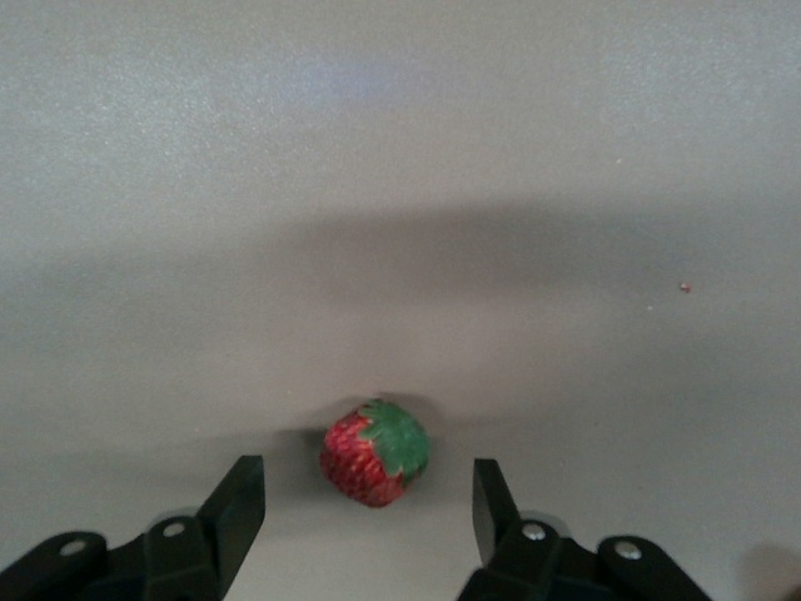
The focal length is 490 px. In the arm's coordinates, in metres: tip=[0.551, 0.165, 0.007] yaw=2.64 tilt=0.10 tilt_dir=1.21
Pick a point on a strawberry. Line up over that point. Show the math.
Strawberry: at (373, 456)
Going straight down, the gripper lands at: (371, 478)
Offset right in the picture ~ 0.001 m
Offset up in the picture ~ 0.014 m
Picture right, in the arm's axes = (cos(yaw), sin(yaw)) = (cos(2.64), sin(2.64)) = (-0.877, 0.481)
Picture up, in the arm's axes = (-sin(yaw), cos(yaw)) = (-0.481, -0.877)
Move = offset right * picture right + offset up * picture up = 0.001 * (-0.877, 0.481) + 0.014 * (-0.481, -0.877) = (-0.008, -0.012) m
Target = tip + move = (0.551, 0.165) + (-0.008, -0.012) = (0.543, 0.153) m
Length of the move = sqrt((-0.008)**2 + (-0.012)**2) = 0.014 m
Lined up already (within 0.02 m)? 0.014 < 0.02, so yes
